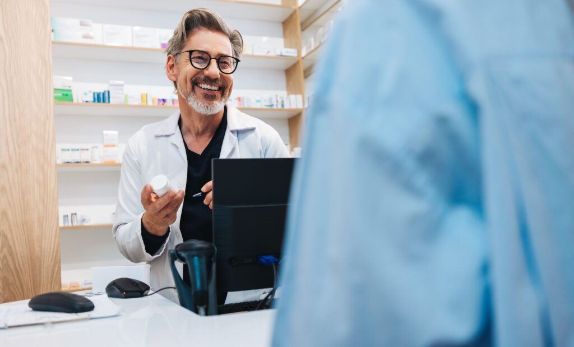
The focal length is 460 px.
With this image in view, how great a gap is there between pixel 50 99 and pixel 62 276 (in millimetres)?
1927

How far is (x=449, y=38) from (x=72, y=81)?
3.63 m

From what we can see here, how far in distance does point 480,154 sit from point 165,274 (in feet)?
5.44

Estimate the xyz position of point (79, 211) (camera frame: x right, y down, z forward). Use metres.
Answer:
(-1.64, 0.30, 3.65)

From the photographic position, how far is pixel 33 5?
2.15 metres

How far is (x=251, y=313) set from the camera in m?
1.09

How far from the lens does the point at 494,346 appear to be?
13.7 inches

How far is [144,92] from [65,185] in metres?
0.98

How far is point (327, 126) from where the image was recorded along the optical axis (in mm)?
363

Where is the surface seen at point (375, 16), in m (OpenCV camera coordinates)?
(0.07, -0.12, 0.36)

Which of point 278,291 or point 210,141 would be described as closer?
point 278,291

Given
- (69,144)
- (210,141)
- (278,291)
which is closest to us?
(278,291)

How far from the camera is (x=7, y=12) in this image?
208 centimetres

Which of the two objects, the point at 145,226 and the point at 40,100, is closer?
the point at 145,226

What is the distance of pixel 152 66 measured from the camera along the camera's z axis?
12.9ft

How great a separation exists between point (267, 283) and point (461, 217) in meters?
0.87

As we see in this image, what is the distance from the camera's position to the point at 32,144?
2092mm

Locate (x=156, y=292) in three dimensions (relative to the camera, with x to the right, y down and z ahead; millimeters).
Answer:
(-418, 383, 1481)

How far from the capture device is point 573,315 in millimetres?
350

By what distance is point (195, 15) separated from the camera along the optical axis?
6.48 ft

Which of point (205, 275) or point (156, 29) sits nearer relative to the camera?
point (205, 275)

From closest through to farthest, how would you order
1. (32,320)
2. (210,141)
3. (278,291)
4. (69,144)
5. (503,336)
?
(503,336) → (32,320) → (278,291) → (210,141) → (69,144)

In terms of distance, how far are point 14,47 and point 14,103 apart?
0.84 feet
